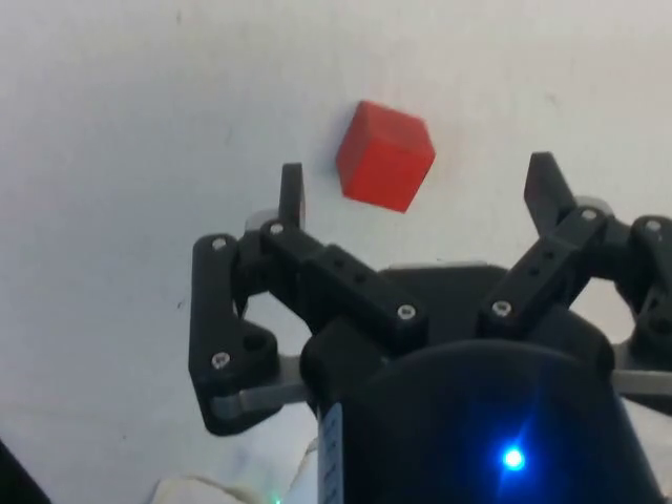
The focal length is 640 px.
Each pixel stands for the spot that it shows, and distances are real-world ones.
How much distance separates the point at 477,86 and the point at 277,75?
0.449ft

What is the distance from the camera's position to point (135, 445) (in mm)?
686

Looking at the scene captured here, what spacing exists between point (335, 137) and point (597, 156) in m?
0.203

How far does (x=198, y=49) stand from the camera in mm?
407

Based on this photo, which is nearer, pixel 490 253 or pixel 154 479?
pixel 490 253

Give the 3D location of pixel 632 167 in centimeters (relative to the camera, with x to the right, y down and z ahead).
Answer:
(22.8, -7.4, 50.0)

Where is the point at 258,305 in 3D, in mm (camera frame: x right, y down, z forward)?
(-70, 37, 563)

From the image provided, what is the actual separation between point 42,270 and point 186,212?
0.131m

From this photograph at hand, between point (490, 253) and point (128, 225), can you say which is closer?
point (128, 225)

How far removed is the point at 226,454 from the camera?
2.314 ft

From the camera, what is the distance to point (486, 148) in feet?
1.561

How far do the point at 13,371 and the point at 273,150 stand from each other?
13.26 inches

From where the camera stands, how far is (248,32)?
0.402 meters

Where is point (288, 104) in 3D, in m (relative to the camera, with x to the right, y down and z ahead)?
(-0.034, -0.109, 0.437)

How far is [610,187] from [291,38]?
279 mm

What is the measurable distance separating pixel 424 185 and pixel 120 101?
0.742 feet

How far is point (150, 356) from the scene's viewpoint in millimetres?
594

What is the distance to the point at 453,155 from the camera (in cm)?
47.7

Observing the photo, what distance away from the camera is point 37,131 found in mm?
434

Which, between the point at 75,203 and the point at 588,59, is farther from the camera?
the point at 75,203

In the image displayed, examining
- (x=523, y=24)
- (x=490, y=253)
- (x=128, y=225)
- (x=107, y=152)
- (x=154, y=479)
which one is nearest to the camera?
(x=523, y=24)

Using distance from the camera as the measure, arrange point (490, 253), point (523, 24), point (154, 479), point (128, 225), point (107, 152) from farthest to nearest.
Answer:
point (154, 479), point (490, 253), point (128, 225), point (107, 152), point (523, 24)

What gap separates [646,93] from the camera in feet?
1.502
